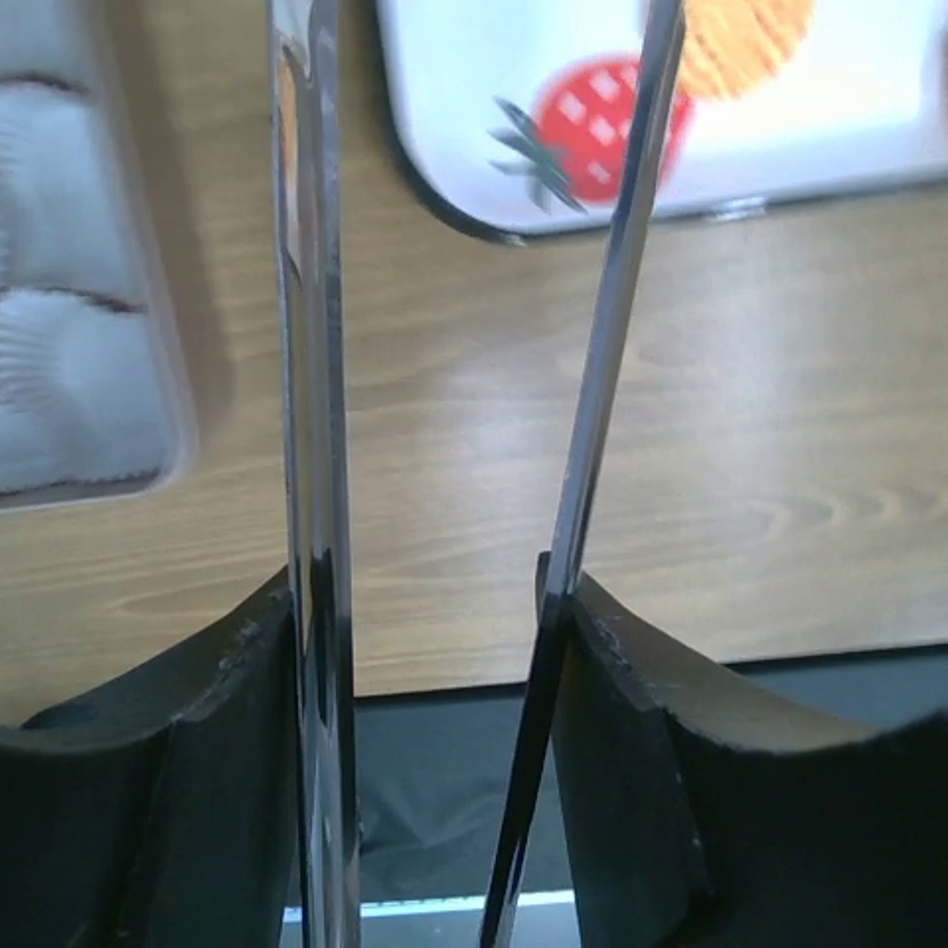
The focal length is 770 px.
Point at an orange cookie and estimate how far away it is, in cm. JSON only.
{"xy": [741, 40], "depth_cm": 23.2}
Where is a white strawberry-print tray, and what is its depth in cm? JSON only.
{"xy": [508, 89], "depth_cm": 24.6}
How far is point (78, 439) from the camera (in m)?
0.267
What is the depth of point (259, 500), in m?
0.309
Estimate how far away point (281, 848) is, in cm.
10.9
